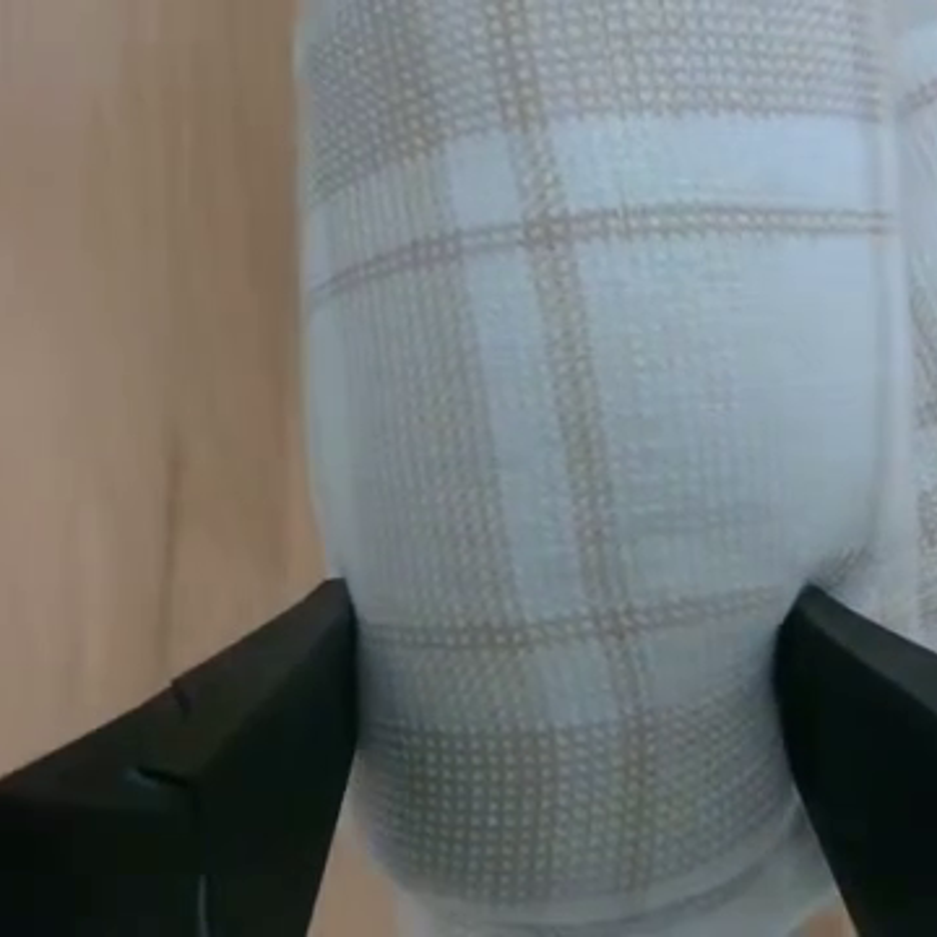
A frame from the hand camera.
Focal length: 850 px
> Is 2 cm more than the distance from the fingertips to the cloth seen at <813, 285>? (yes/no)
No.
